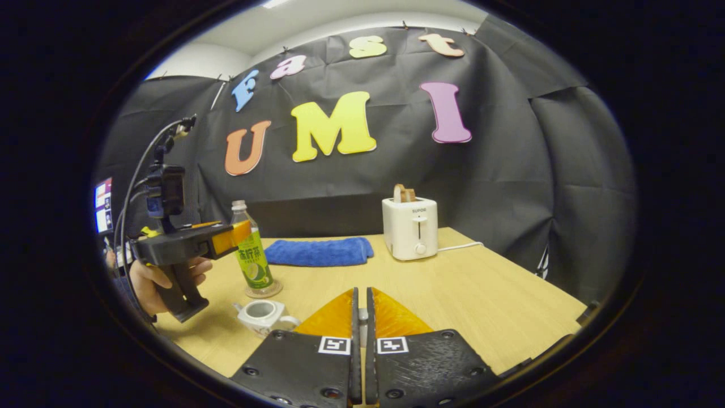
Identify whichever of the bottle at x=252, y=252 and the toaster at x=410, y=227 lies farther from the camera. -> toaster
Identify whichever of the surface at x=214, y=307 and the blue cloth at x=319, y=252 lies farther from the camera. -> blue cloth at x=319, y=252
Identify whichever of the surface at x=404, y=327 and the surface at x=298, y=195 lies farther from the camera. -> surface at x=298, y=195
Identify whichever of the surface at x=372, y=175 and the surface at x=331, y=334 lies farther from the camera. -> surface at x=372, y=175
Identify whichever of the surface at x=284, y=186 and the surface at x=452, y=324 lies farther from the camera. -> surface at x=284, y=186
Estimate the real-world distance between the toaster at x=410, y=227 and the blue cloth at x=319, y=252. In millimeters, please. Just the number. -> 289
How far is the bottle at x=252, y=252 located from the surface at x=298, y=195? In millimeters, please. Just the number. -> 477
